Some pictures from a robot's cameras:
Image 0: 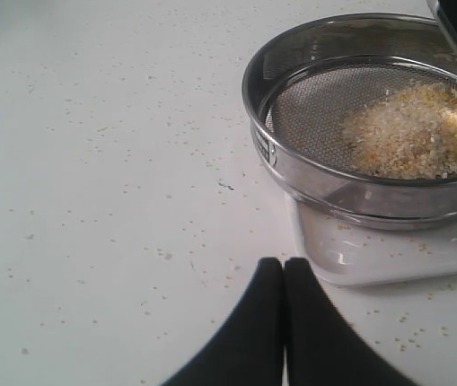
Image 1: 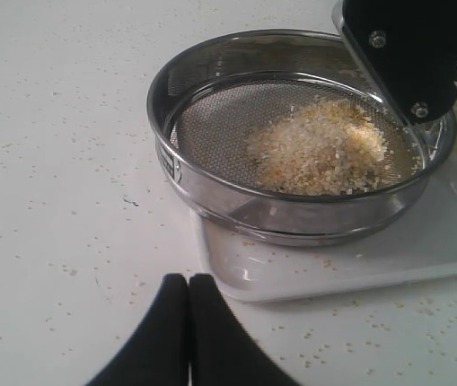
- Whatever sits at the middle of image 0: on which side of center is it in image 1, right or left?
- Left.
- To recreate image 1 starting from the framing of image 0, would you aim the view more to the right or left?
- Right.
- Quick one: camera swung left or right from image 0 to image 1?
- Right.
